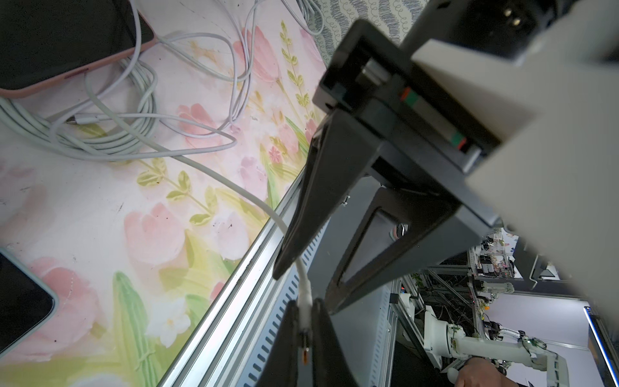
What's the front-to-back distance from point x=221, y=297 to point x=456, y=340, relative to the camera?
approximately 51.7cm
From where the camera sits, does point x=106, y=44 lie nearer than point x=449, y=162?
no
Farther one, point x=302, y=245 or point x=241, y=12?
point x=241, y=12
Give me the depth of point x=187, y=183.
approximately 27.8cm
